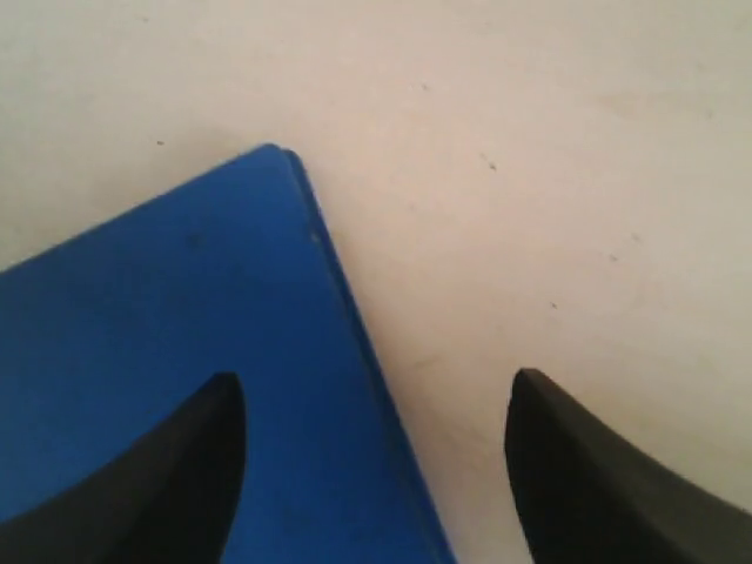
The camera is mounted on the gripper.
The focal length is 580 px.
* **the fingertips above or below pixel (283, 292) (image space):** below
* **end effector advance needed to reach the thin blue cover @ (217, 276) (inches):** 1.8
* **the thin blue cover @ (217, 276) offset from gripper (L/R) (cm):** left by 4.2
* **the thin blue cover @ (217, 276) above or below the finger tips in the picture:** above
